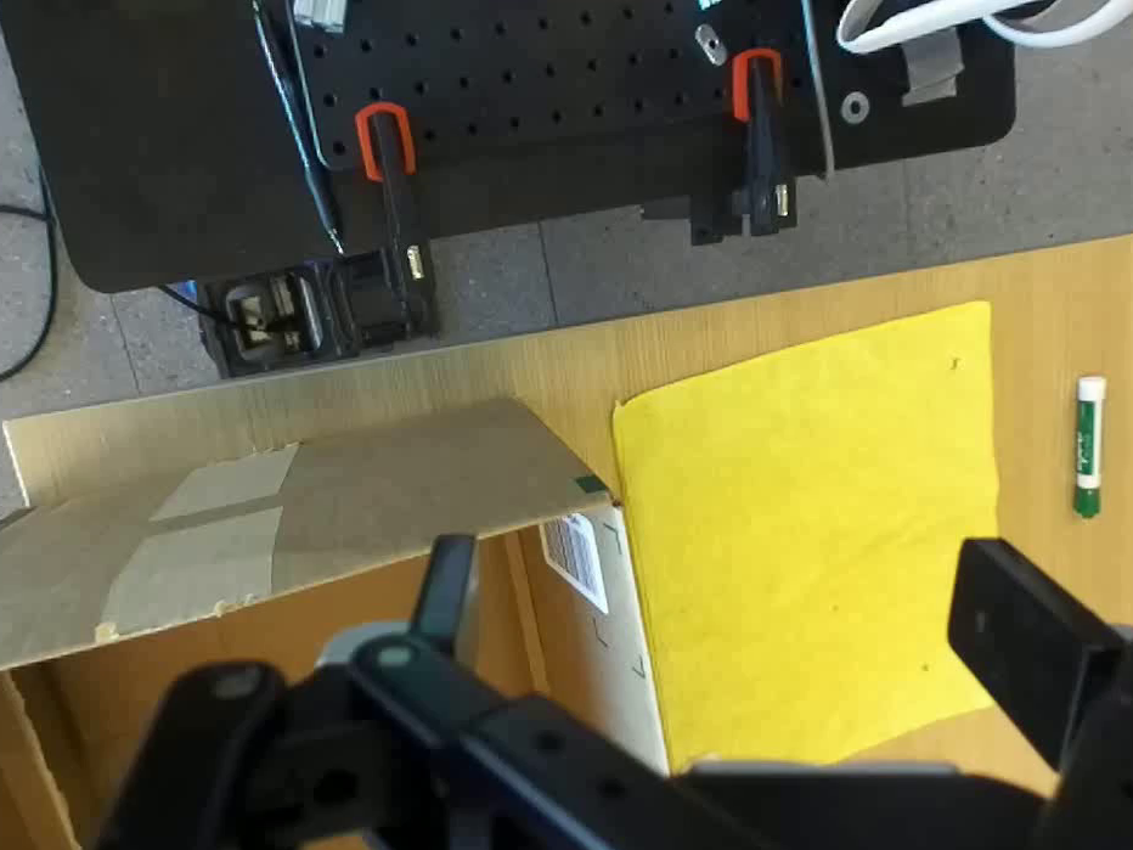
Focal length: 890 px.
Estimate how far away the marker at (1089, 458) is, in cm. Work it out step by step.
Physical size ≈ 12.0 cm
Edge pixels: (1087, 517), (1092, 376)
Size in pixels = √((1092 − 1087)² + (517 − 376)²) = 141 px
Depth = focal length × physical size ÷ size in pixels = 890 × 12.0 ÷ 141 = 75.7 cm
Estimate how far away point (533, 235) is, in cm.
139.2
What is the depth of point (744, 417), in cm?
67.1
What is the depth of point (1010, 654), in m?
0.140
